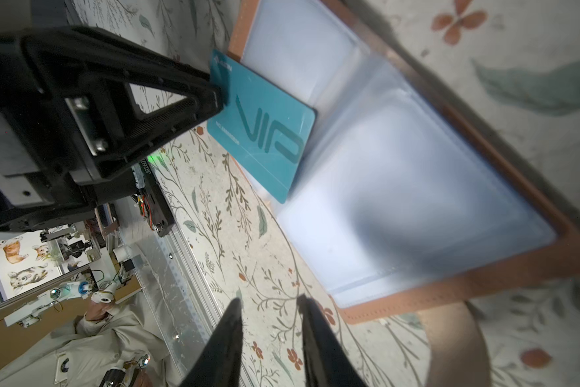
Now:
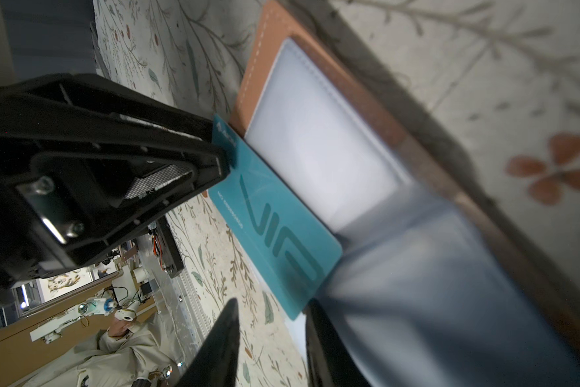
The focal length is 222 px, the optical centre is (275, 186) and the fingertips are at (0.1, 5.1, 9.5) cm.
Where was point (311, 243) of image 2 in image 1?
[294, 124]
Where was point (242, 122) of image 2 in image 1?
[240, 44]
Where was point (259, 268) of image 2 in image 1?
[254, 175]
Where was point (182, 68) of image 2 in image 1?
[179, 6]
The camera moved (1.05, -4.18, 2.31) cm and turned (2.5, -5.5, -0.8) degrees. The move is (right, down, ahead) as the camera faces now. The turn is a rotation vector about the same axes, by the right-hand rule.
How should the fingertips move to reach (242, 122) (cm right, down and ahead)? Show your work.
Match in image 1: (240, 44)
Lens distortion: small, but non-square pixels can throw off triangulation
Depth ≈ 10.8 cm
Right of the camera ≈ -1.6 cm
Down from the camera ≈ -2.9 cm
From the fingertips = (right, down, depth) − fingertips = (-1.6, -2.9, 10.8) − (0.1, 5.1, 9.5) = (-1.7, -8.0, 1.3) cm
Between the fingers? no
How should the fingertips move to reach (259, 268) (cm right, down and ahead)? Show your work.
Match in image 1: (254, 175)
Lens distortion: small
Corrected for the turn = (254, 175) rotated by (-2.5, 5.5, 0.8) degrees = (275, 185)
Parallax in y = 185 − 268 = -83 px
Pixels from centre = 185 − 186 = -1 px
Depth = (focal length × move down − pixels from centre × move ahead) ÷ parallax = (222 × (-4.18) − (-1) × 2.31) ÷ (-83) = (-927.96 − (-2.31)) ÷ (-83) = -925.65 ÷ (-83) = 11.2 cm
Right of the camera ≈ -0.8 cm
Down from the camera ≈ 3.9 cm
From the fingertips = (right, down, depth) − fingertips = (-0.8, 3.9, 11.2) − (0.1, 5.1, 9.5) = (-0.9, -1.2, 1.7) cm
Between the fingers? no
